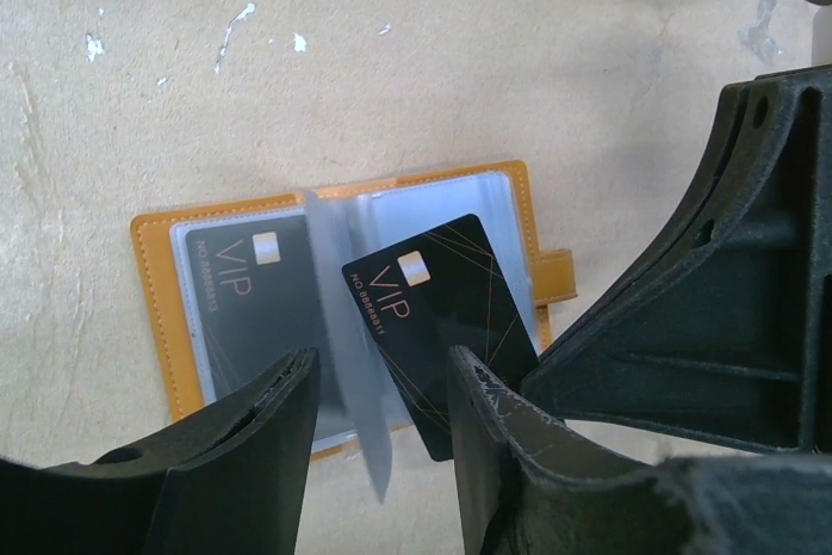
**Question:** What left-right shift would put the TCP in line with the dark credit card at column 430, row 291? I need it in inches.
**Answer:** right 0.6 inches

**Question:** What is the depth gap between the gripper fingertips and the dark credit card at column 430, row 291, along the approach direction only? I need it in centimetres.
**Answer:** 3.1 centimetres

